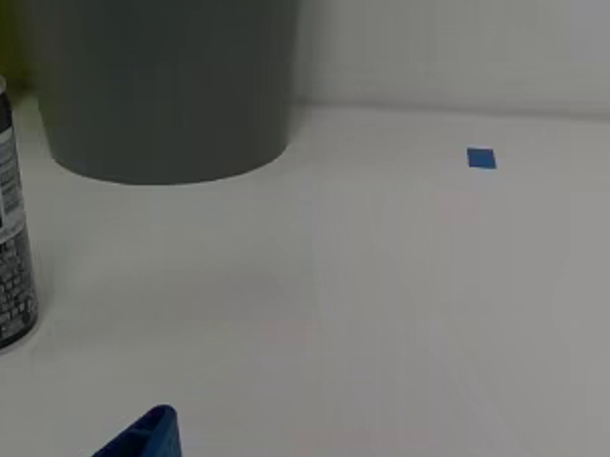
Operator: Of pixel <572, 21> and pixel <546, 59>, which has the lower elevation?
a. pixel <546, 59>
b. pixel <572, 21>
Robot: a. pixel <546, 59>
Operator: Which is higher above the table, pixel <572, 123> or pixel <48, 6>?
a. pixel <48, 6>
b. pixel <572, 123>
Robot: a. pixel <48, 6>
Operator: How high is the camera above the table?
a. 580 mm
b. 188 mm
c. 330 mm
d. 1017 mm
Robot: b. 188 mm
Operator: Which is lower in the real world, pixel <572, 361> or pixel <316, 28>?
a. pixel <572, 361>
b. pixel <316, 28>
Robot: a. pixel <572, 361>
